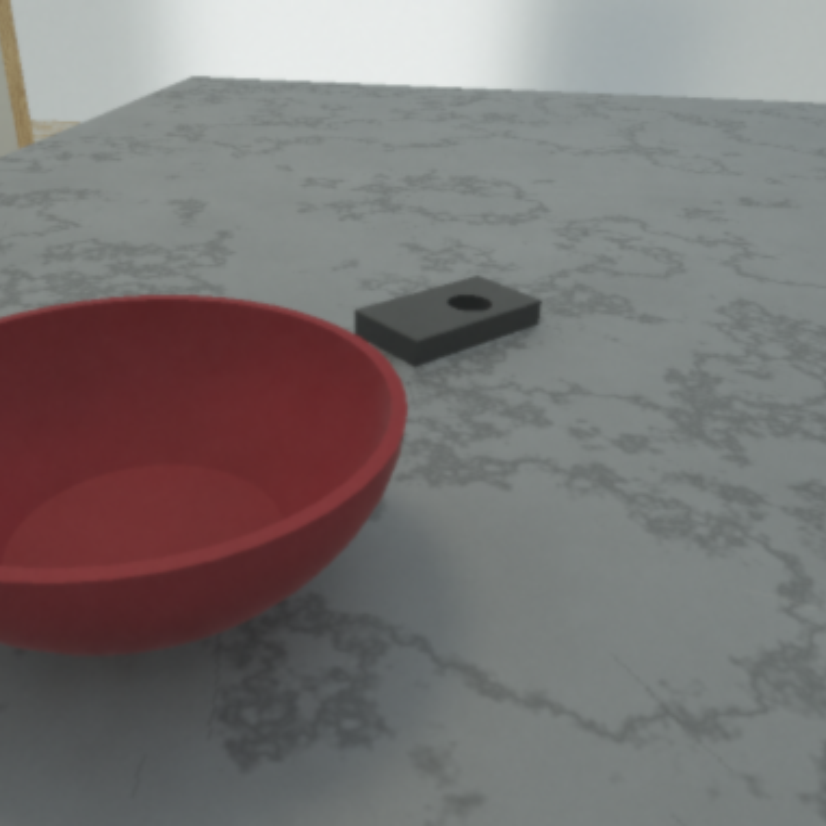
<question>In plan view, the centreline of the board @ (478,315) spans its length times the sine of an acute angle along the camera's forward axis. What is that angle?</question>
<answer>42°</answer>
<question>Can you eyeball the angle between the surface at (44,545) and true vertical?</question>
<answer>90°</answer>
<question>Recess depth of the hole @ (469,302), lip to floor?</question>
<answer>0.6 cm</answer>
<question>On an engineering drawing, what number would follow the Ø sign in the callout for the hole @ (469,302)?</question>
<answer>1.6 cm</answer>
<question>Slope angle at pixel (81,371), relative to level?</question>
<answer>62°</answer>
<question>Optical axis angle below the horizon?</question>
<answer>29°</answer>
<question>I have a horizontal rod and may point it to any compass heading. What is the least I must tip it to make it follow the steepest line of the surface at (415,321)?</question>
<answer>0°</answer>
